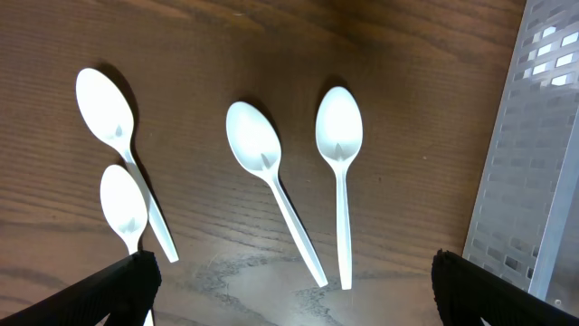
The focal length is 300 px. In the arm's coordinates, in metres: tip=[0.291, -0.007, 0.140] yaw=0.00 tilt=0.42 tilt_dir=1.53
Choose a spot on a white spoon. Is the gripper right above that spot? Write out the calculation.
White spoon: at (103, 105)
Spot straight below the gripper: (287, 198)
Offset right in the picture ≈ -0.146 m
Offset up in the picture ≈ 0.073 m
Picture right, in the arm's axes = (cos(yaw), sin(yaw)) = (cos(0.00), sin(0.00)) = (1.000, 0.000)
Picture up, in the arm's axes = (-sin(yaw), cos(yaw)) = (0.000, 1.000)
Move = offset right × picture right + offset up × picture up = -0.146 × (1.000, 0.000) + 0.073 × (0.000, 1.000) = (-0.146, 0.073) m
Goal = tip + move = (0.291, -0.007) + (-0.146, 0.073) = (0.145, 0.066) m
Distance to move = √((-0.146)² + 0.073²) = 0.163 m
Lined up (within 0.02 m)? 0.163 ≥ 0.02, so no
